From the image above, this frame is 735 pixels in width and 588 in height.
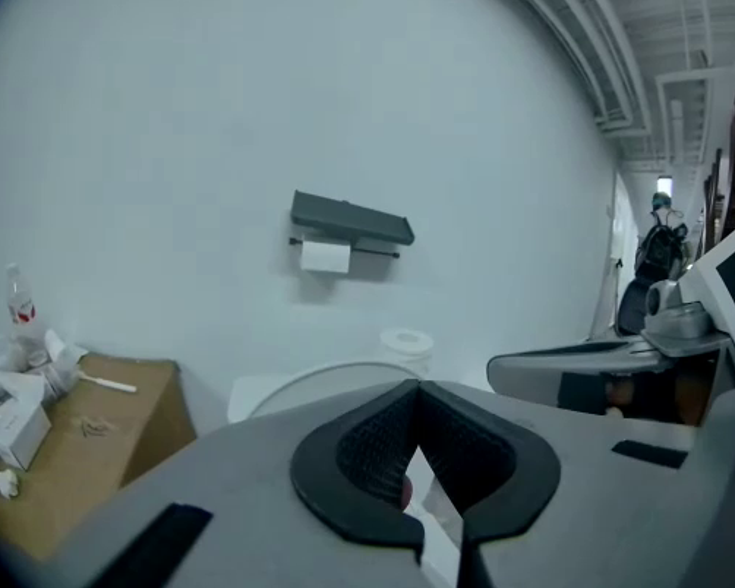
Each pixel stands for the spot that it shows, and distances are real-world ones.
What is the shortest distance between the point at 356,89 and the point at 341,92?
4.2 centimetres

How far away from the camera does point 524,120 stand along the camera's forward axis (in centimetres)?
65.6

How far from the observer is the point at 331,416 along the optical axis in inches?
2.93

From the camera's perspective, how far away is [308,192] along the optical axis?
0.488 m

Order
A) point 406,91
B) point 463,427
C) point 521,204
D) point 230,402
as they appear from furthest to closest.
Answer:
1. point 521,204
2. point 406,91
3. point 230,402
4. point 463,427

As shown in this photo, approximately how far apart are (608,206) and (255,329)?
292.5 cm

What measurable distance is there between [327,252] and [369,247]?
13.1 centimetres

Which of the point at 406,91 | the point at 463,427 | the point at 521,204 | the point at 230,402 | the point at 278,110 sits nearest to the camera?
the point at 463,427

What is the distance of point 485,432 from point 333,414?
0.051 m

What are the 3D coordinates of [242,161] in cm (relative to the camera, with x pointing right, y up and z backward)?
(-28.6, 28.0, -42.1)

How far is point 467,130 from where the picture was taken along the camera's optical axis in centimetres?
57.6

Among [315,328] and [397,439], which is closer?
[397,439]

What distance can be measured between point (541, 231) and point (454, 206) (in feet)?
2.028

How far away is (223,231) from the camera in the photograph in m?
0.452

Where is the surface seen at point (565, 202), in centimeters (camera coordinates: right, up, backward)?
(115.2, 53.3, -91.0)

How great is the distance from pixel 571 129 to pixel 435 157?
1.314 metres

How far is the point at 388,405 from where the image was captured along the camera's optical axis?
8.4 centimetres

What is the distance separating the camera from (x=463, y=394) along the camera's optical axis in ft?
0.297

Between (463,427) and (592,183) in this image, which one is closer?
(463,427)

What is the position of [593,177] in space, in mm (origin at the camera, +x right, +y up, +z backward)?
(1781, 926, -1053)

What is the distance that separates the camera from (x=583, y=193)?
100.0cm

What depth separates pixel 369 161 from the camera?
511 millimetres

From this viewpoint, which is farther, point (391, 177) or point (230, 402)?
point (391, 177)
